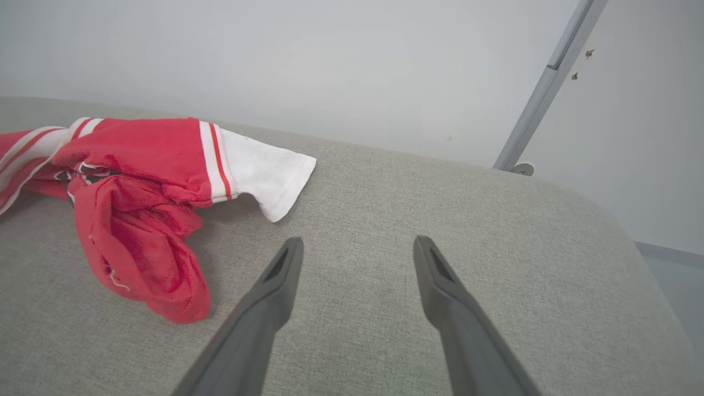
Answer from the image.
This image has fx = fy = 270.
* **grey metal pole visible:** Yes
